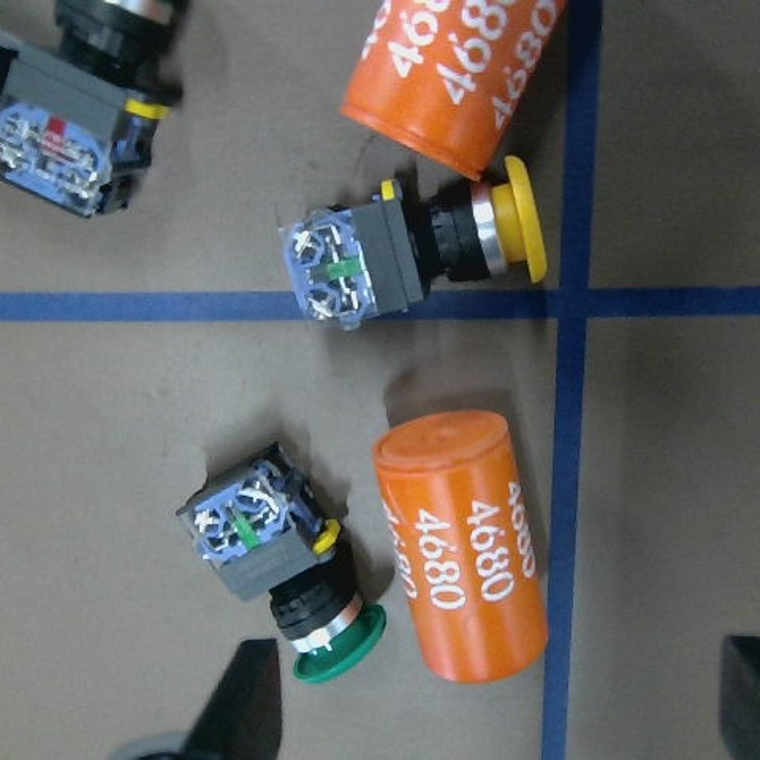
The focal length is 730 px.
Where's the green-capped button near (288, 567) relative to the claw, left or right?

Left

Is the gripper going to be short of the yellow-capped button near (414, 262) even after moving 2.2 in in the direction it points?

Yes

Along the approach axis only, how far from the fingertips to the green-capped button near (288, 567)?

Roughly 89 mm

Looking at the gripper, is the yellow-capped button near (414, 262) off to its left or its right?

Left

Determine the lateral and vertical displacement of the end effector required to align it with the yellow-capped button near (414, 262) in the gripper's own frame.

23 mm left, then 87 mm up

